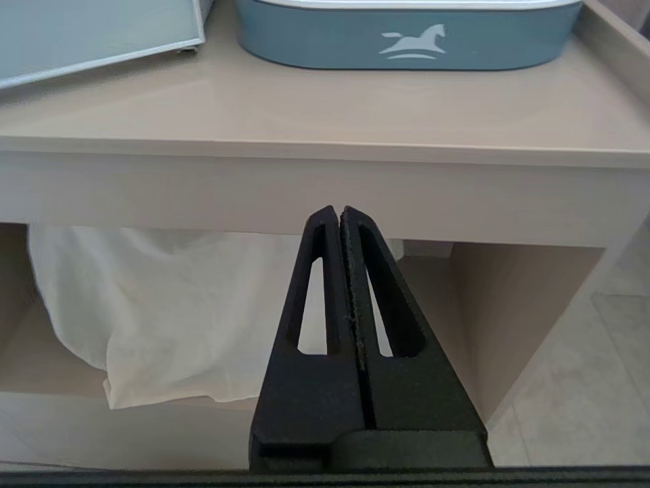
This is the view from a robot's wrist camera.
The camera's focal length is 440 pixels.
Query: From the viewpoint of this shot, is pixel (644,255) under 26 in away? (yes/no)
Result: no
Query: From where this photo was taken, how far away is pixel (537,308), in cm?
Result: Roughly 52.7 cm from the viewpoint.
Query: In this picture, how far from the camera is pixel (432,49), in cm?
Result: Maybe 38.5 cm.
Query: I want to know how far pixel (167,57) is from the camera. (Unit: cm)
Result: The camera is 41.4 cm from pixel (167,57).
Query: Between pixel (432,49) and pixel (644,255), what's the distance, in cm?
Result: About 142.1 cm apart.
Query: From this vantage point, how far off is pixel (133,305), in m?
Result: The depth is 0.624 m.
